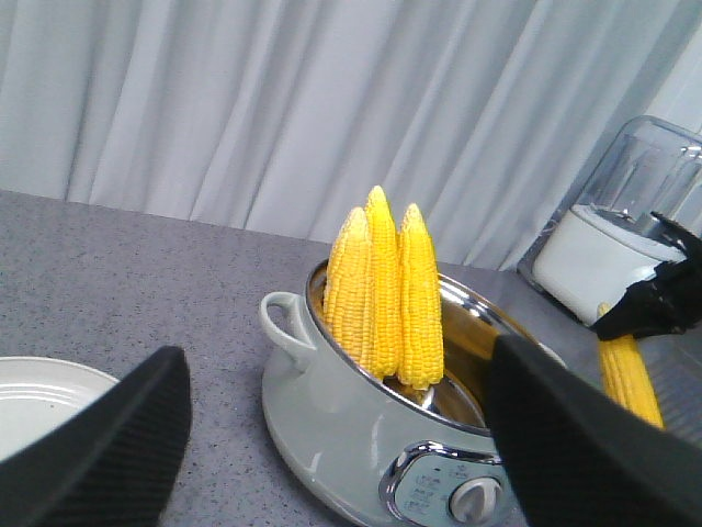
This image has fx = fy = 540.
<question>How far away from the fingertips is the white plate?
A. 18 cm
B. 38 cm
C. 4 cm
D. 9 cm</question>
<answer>B</answer>
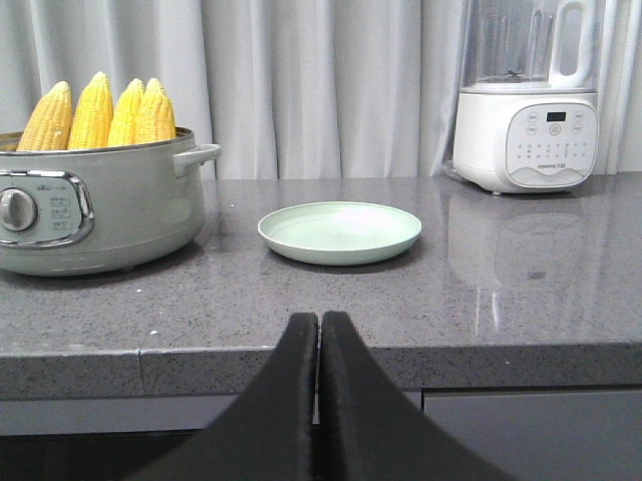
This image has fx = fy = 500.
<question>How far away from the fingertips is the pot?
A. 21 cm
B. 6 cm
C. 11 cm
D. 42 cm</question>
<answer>D</answer>
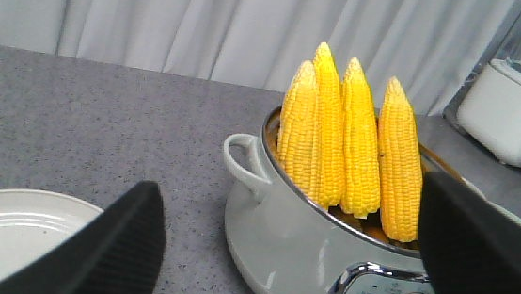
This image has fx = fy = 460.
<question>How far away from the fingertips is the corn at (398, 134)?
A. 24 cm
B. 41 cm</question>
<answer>B</answer>
